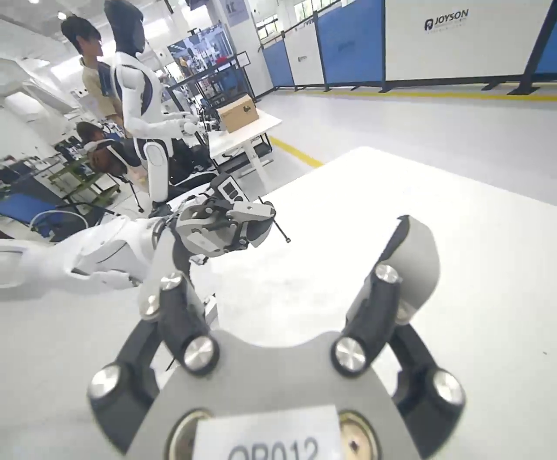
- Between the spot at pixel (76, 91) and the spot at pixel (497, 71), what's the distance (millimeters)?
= 7097
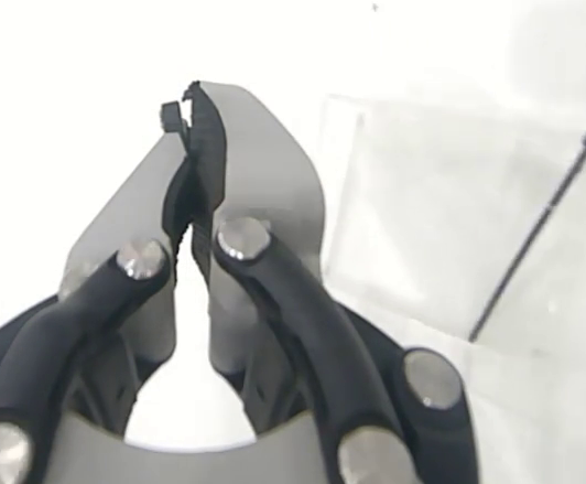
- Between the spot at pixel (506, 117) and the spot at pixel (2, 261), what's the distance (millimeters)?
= 340
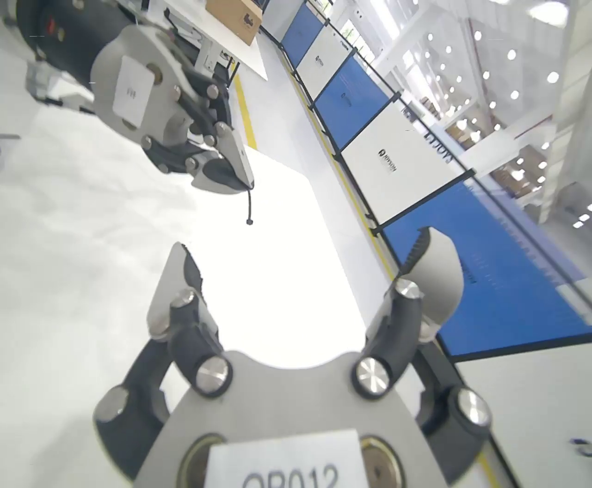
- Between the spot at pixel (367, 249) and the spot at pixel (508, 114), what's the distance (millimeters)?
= 5380
